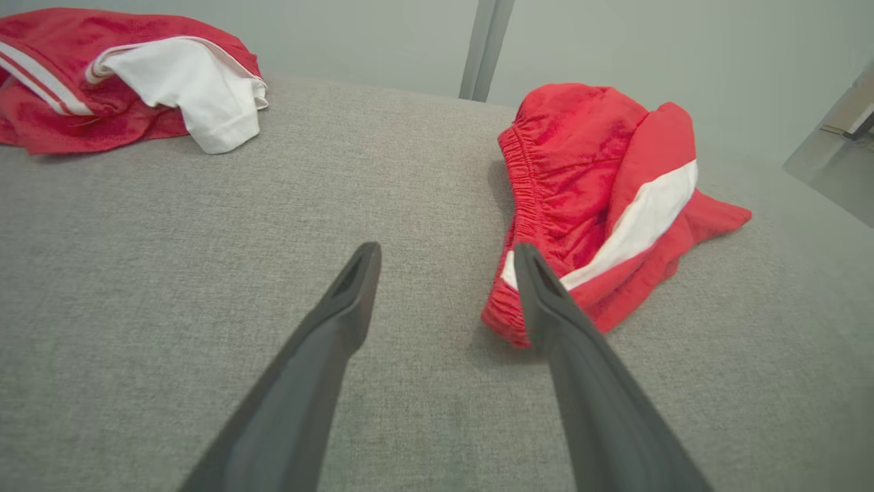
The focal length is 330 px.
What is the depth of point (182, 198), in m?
0.203
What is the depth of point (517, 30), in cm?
67.9
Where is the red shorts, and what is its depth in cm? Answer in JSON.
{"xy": [593, 205], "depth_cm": 21.7}
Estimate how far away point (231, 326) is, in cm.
15.5
